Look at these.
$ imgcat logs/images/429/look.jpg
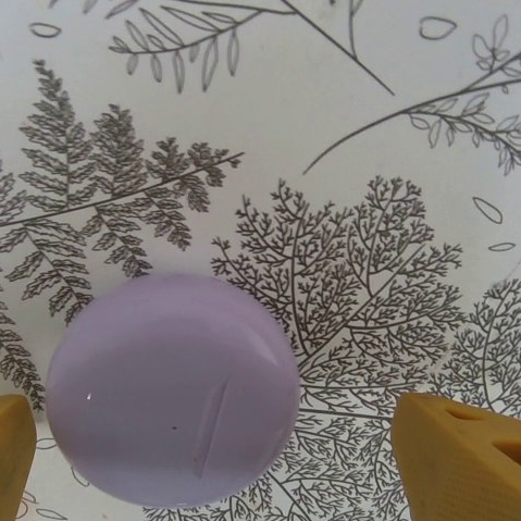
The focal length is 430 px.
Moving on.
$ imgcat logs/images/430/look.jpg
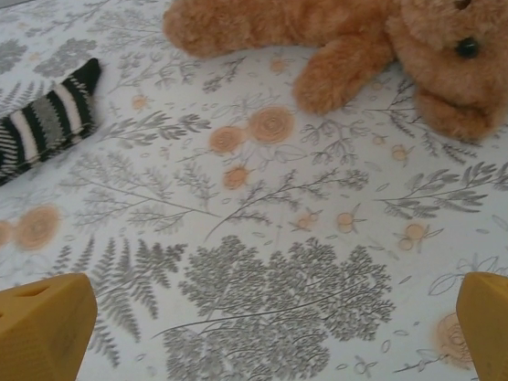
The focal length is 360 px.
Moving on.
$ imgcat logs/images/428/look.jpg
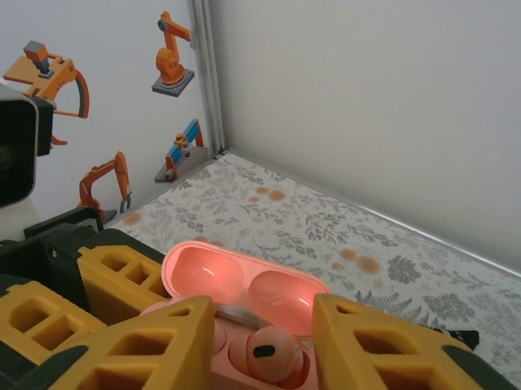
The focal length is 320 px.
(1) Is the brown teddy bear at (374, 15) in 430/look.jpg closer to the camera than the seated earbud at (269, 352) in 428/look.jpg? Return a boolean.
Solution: false
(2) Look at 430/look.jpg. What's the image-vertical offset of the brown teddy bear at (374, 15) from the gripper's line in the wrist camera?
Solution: up 5.1cm
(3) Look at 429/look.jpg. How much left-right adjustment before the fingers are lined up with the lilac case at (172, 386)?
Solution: left 0.7cm
